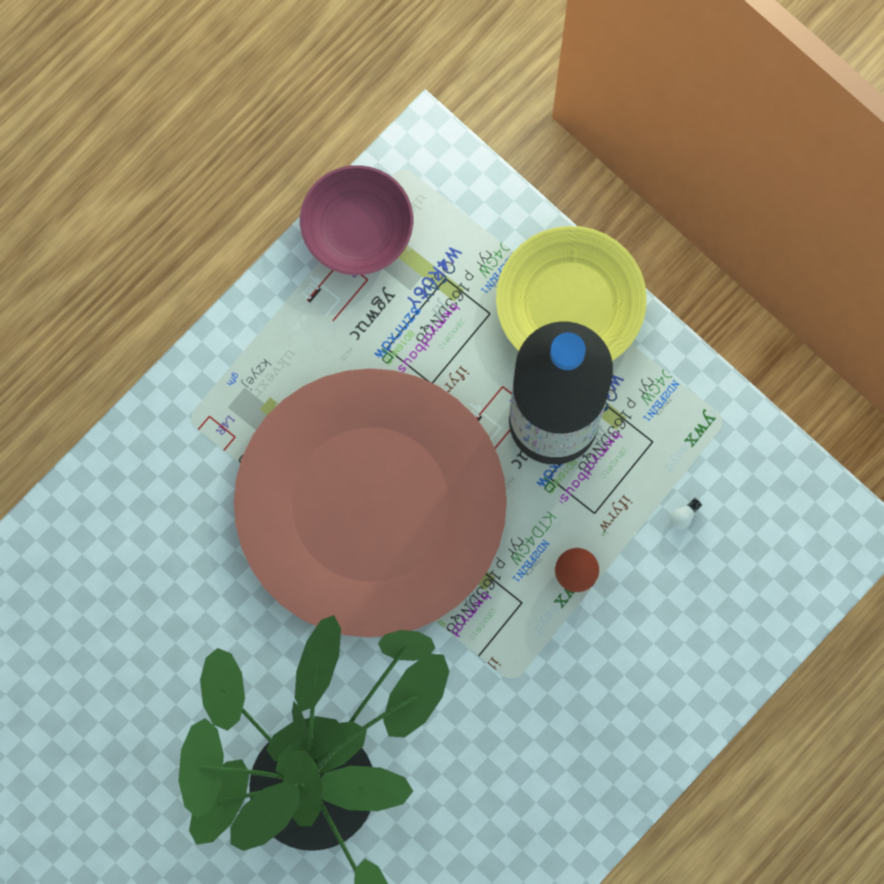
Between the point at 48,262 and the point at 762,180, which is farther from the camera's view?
the point at 48,262

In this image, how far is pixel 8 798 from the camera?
8.805ft

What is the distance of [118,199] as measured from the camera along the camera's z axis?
3480 millimetres

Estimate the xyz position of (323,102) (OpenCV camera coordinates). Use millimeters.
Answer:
(-147, -421, 3504)

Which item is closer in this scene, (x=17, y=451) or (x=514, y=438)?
(x=514, y=438)

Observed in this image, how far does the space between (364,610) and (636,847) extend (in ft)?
2.500

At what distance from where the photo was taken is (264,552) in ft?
8.908

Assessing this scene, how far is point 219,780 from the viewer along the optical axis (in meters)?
2.433

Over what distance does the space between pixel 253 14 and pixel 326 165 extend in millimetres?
217

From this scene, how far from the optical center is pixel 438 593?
2708 mm

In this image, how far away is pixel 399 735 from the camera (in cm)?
233.6

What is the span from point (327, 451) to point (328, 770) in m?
0.394

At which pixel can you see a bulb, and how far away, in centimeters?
(685, 514), 271.8 centimeters

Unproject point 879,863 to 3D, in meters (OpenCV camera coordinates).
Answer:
(0.516, 0.497, 3.326)

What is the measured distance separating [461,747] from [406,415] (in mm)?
326

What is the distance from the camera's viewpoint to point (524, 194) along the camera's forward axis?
9.183ft

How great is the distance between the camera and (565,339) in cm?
245.1

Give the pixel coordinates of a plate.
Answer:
(370, 502)

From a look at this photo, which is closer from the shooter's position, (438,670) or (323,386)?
(438,670)
